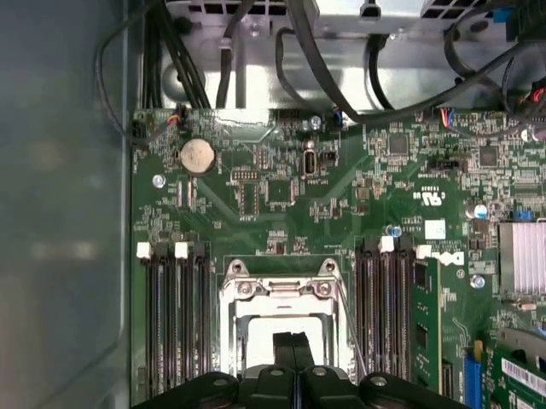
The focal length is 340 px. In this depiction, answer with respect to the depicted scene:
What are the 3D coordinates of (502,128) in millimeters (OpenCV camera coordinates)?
(147, -51, 213)

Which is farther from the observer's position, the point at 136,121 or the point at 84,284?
the point at 136,121

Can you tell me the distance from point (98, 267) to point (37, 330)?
0.049 meters

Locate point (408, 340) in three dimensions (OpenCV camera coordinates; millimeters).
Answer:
(82, 79, 201)

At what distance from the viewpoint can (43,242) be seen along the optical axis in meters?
0.122

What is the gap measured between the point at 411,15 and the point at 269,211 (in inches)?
4.76

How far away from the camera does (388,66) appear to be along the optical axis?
224 mm

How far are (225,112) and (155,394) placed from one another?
0.567 ft

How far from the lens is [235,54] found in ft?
0.728

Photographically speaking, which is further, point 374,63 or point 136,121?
point 374,63

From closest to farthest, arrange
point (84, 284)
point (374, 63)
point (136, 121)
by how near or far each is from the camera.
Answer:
point (84, 284)
point (136, 121)
point (374, 63)

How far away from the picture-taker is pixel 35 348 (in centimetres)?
11.7

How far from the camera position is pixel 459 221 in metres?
0.209

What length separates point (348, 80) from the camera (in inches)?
8.77

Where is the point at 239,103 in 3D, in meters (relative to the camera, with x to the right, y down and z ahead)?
(-0.021, -0.069, 0.222)

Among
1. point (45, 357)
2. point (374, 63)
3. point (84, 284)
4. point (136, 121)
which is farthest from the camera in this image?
point (374, 63)

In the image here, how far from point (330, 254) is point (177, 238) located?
92 mm

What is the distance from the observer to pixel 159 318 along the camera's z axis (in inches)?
7.82

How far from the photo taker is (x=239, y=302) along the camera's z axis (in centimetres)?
19.6

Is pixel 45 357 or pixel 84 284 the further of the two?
pixel 84 284

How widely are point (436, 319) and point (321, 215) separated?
0.083m

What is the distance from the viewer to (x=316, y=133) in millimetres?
208

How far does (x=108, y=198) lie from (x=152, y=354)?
0.094 m
